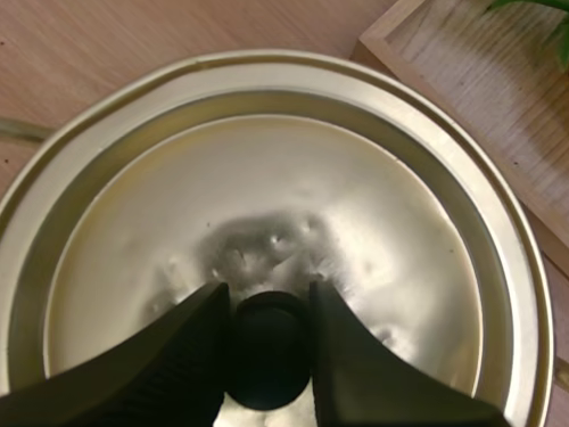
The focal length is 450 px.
Q: what depth is the small black knob at (270, 363) at
A: approximately 4.8 inches
Q: Please compute the straight-line distance between the small black knob at (270, 363) and the lid at (288, 204).
A: approximately 1.9 inches
Q: Distance of the spot at pixel (140, 264) relative to the spot at pixel (289, 321)?
A: approximately 2.1 inches
Q: Depth of the lid at (288, 204) from the viewer?
A: approximately 5.7 inches
Q: How far is the spot at pixel (170, 329) from where the picture was taken?
A: approximately 3.9 inches
Q: So which is further, the spot at pixel (289, 321) or the spot at pixel (222, 172)?
A: the spot at pixel (222, 172)
Q: Compute the depth of the spot at pixel (140, 264) in camera coordinates.
A: approximately 5.7 inches
Q: Camera distance of the spot at pixel (87, 290)?
A: approximately 5.6 inches
